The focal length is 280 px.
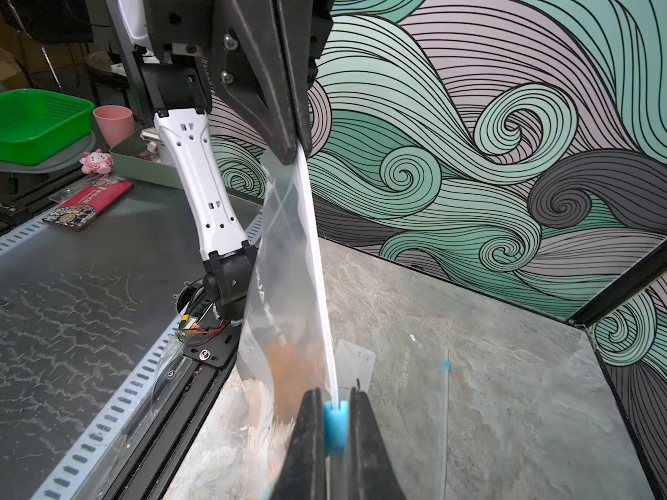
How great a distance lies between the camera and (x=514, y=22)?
427mm

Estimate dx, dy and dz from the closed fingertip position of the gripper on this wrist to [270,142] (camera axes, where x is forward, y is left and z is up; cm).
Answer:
(5.5, 3.7, 10.4)

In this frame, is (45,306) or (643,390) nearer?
(45,306)

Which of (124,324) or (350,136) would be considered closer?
(124,324)

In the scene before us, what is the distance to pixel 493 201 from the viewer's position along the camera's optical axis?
601mm

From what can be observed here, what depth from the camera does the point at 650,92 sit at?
0.426 meters

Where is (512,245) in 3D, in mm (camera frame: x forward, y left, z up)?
(647, -421, 11)

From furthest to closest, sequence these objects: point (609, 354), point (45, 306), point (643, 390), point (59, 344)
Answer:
point (609, 354), point (643, 390), point (45, 306), point (59, 344)

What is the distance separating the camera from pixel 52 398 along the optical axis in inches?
15.57

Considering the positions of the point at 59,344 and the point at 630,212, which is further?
the point at 630,212

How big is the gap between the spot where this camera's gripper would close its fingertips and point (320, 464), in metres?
0.029

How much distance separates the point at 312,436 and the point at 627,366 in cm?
81.3

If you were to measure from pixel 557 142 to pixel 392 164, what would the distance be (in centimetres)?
30.2

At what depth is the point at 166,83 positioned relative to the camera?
14.72 inches

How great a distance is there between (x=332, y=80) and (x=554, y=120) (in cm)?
40.9

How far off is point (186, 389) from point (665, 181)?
0.883 meters

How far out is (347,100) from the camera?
56.2cm

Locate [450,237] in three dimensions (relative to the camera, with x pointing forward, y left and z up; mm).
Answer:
(680, -288, 28)

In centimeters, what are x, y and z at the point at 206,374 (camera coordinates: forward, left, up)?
(45.1, 20.0, -18.4)

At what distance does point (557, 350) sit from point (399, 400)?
0.424 m

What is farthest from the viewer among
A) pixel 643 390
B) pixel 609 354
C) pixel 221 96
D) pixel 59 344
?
pixel 609 354

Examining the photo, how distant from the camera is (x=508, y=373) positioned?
22.14 inches

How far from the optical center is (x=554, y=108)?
475 millimetres

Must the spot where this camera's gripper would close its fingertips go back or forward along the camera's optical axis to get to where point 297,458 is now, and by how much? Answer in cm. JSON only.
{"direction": "back", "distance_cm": 2.8}

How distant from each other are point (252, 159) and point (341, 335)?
45.7cm

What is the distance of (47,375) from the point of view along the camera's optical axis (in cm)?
41.4

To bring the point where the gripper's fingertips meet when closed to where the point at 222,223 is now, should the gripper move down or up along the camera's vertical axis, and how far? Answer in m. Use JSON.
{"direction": "up", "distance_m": 0.086}
